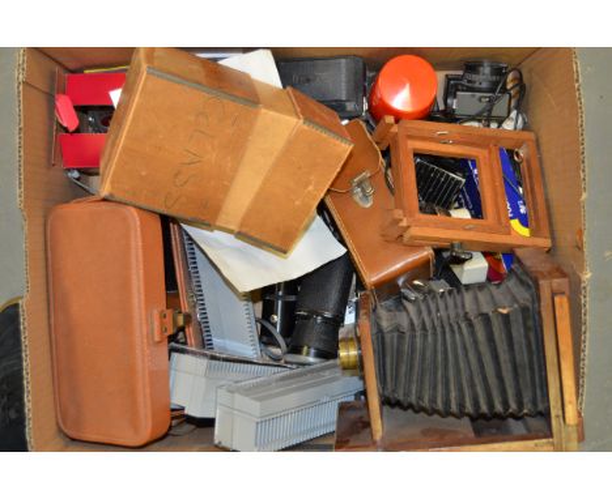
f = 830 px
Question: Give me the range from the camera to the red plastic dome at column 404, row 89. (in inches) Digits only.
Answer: 39.8

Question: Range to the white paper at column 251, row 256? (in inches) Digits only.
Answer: 40.9

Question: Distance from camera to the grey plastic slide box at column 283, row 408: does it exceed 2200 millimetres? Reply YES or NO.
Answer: NO

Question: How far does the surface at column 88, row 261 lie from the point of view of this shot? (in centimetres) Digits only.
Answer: 95.2

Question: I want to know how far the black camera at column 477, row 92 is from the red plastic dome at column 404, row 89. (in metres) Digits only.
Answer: 0.106

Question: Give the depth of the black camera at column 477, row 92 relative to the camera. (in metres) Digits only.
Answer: 1.052

